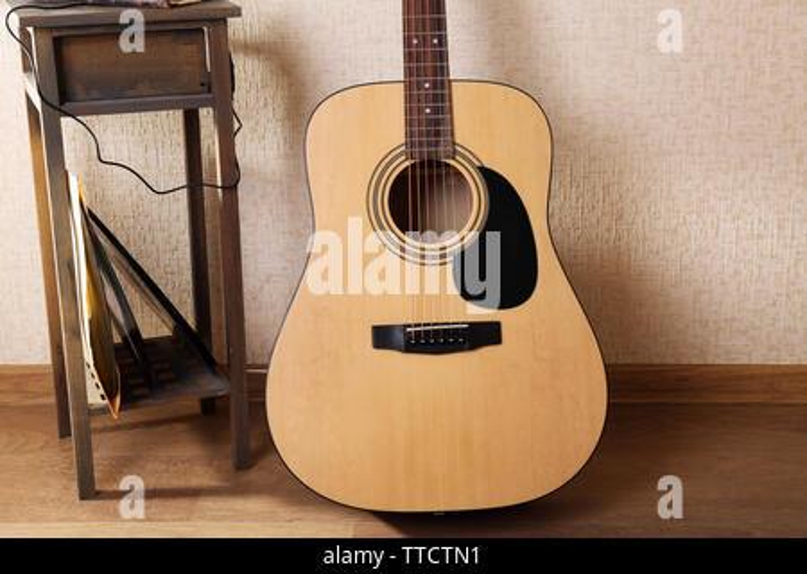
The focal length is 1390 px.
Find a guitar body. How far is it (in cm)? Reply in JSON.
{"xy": [454, 393], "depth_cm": 161.6}
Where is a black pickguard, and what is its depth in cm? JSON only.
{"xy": [510, 250], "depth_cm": 163.0}
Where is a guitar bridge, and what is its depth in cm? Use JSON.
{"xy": [436, 338], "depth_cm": 162.2}
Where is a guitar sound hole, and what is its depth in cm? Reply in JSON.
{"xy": [431, 201], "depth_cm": 168.0}
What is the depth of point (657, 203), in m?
1.91
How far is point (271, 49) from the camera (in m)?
1.87
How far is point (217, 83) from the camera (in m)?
1.65
